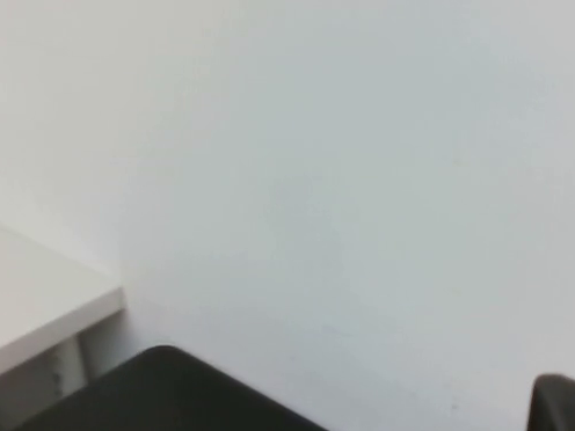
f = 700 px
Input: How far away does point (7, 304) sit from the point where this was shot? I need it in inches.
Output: That's 34.9 in.
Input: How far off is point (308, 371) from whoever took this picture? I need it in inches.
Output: Roughly 29.1 in.
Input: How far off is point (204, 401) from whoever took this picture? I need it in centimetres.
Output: Maybe 78.7 cm.
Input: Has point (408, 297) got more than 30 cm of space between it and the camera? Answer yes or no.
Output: Yes.
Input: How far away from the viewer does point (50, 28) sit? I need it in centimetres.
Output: It's roughly 79.9 cm from the lens.
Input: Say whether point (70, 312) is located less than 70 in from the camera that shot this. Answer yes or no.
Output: Yes.
